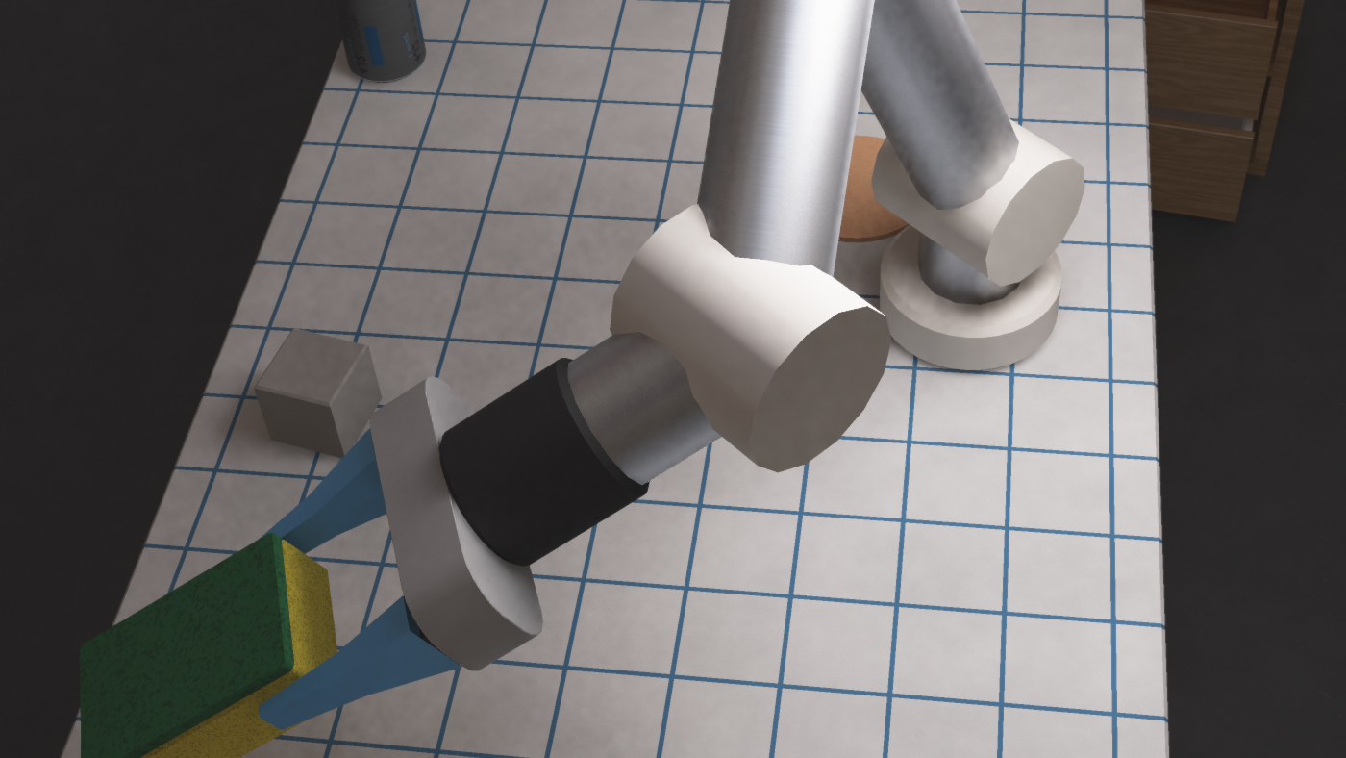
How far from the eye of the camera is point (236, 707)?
0.824 meters

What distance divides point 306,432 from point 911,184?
359 mm

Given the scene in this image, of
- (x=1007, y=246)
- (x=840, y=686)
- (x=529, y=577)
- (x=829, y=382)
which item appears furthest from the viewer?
(x=1007, y=246)

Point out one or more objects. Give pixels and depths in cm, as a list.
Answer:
- block [318, 392]: 106.1 cm

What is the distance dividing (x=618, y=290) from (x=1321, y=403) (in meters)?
1.418

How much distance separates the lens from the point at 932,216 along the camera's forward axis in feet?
3.428

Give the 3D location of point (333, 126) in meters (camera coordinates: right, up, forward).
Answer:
(-0.223, 0.165, 1.281)

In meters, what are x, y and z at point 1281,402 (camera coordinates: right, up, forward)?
(0.632, -0.024, 2.031)

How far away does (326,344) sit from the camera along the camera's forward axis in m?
1.084

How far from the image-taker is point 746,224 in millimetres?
775

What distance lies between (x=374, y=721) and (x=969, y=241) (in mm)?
394

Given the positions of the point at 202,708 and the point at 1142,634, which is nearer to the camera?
the point at 202,708

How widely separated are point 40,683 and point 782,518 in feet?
3.610

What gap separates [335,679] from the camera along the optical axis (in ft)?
2.643

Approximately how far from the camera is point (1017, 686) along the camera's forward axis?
38.03 inches

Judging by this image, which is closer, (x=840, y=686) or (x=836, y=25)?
(x=836, y=25)

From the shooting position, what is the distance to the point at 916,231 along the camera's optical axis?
3.718 ft

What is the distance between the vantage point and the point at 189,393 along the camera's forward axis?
213.1 cm
